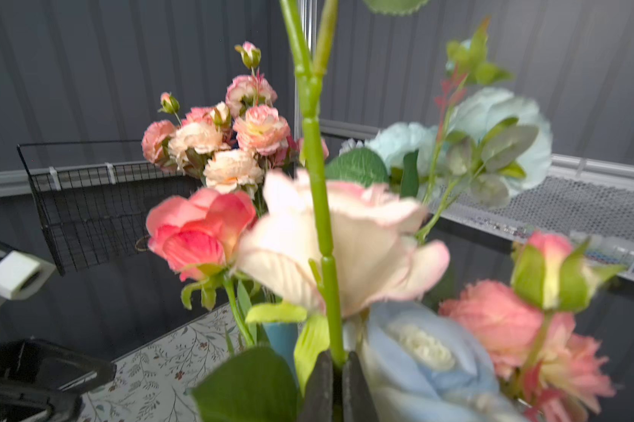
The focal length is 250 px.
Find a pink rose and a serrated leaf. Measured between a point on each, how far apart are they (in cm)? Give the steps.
Pink rose: at (262, 128), depth: about 35.3 cm
Serrated leaf: at (358, 166), depth: about 14.9 cm
Gap in the image plane: about 14.8 cm
Depth gap = 35.3 - 14.9 = 20.4 cm
Straight-line distance = sqrt(gap in the image plane^2 + depth gap^2) = sqrt(14.8^2 + 20.4^2) = 25.2 cm
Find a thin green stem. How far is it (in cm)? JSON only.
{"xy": [227, 281], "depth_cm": 18.1}
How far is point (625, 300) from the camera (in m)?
0.430
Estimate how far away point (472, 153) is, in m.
0.172
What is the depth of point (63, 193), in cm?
45.0
